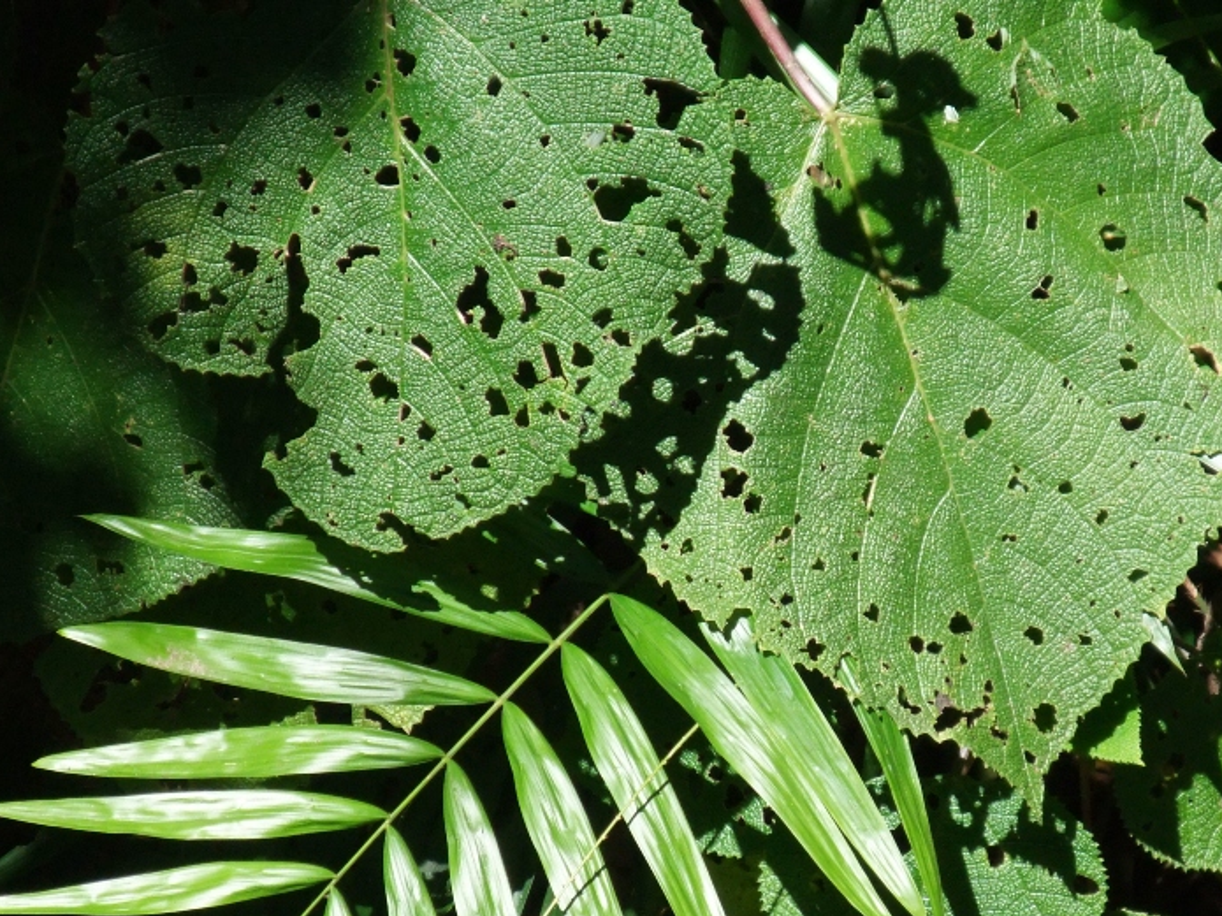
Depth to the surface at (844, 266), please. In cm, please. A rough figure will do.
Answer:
47cm
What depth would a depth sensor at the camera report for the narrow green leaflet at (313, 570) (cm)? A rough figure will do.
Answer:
49cm
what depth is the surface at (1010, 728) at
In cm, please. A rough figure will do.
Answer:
46cm
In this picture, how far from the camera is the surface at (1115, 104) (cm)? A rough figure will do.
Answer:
46cm
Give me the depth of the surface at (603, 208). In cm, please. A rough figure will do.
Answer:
45cm
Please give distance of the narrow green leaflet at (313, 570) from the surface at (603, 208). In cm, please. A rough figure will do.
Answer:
14cm
